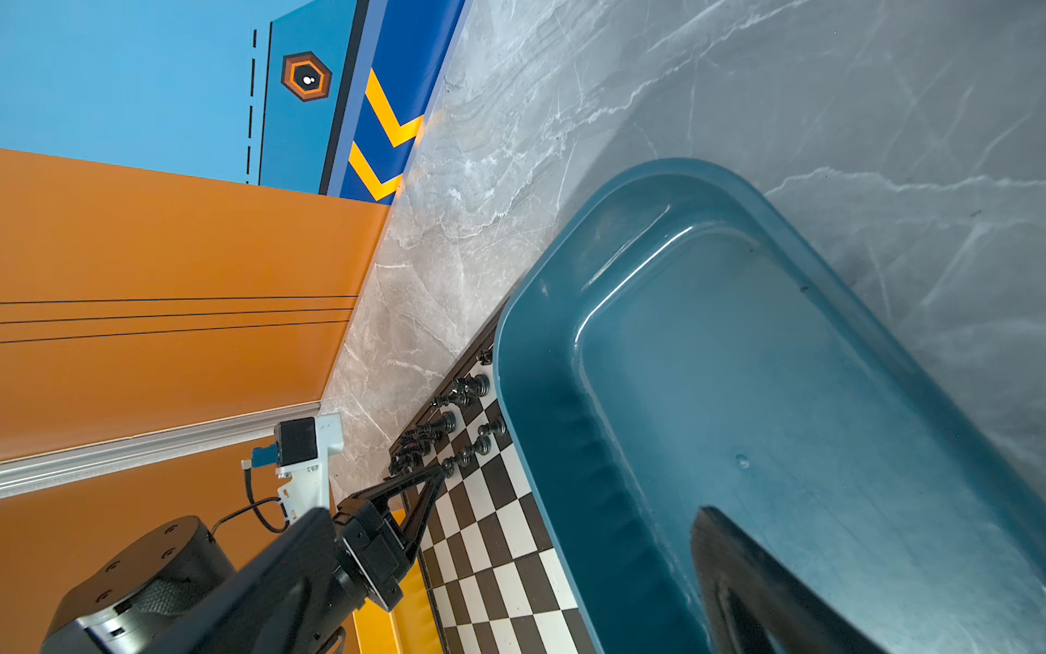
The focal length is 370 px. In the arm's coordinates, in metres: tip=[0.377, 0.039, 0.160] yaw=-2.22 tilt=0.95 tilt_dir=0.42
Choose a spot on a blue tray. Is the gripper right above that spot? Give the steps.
Blue tray: at (699, 375)
Going straight down, the gripper lands at: (725, 411)
Gap right in the picture ≈ -0.012 m
Gap up in the picture ≈ 0.015 m
Picture right, in the arm's axes = (cos(yaw), sin(yaw)) = (cos(-2.22), sin(-2.22)) = (-0.605, -0.797)
Picture up, in the arm's axes = (-sin(yaw), cos(yaw)) = (0.797, -0.605)
Move = gap right * picture right + gap up * picture up = -0.012 * (-0.605, -0.797) + 0.015 * (0.797, -0.605) = (0.019, 0.000) m
Goal = tip + move = (0.377, 0.039) + (0.019, 0.000) = (0.396, 0.039) m
Distance to move = sqrt(0.019^2 + 0.000^2) = 0.019 m
Lined up (within 0.02 m)? 0.019 < 0.02, so yes
